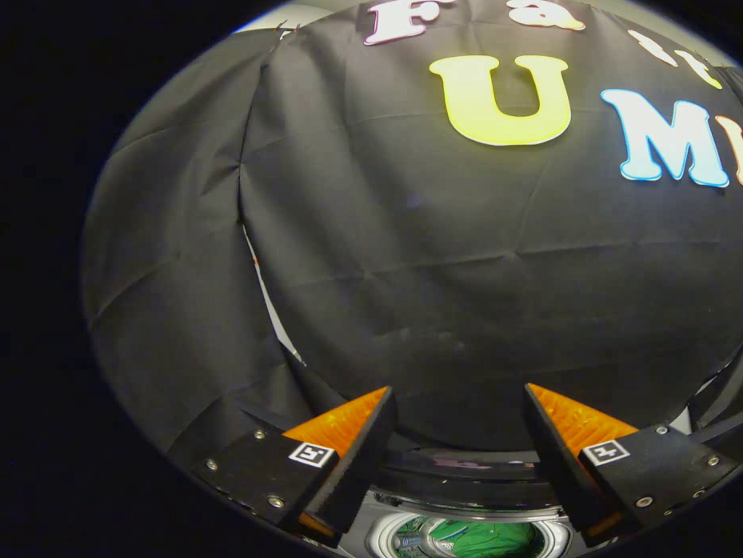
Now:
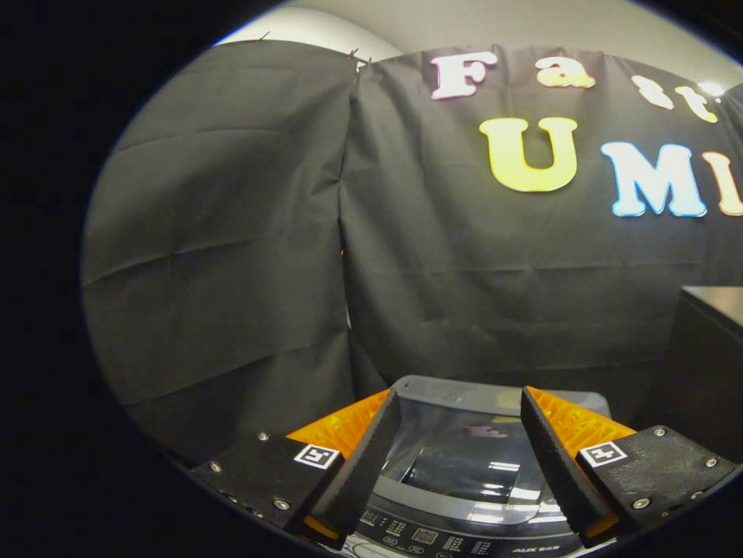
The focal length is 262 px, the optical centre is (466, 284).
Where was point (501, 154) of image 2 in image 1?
[461, 97]
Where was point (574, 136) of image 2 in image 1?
[565, 78]
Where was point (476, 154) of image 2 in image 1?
[425, 100]
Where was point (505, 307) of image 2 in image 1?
[481, 309]
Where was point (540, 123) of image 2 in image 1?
[517, 61]
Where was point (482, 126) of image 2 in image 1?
[434, 66]
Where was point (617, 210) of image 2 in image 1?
[626, 172]
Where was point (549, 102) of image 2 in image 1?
[528, 41]
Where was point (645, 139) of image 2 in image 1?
[654, 91]
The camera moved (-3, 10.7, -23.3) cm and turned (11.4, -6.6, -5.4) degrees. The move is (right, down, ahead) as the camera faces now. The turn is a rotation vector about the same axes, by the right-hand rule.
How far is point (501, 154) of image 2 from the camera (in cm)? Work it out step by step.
In image 1: (461, 97)
Lens distortion: too large to triangulate
Depth by eye ~ 75.4 cm
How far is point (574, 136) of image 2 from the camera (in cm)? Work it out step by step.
In image 1: (565, 78)
Lens distortion: too large to triangulate
Depth by eye ~ 70.0 cm
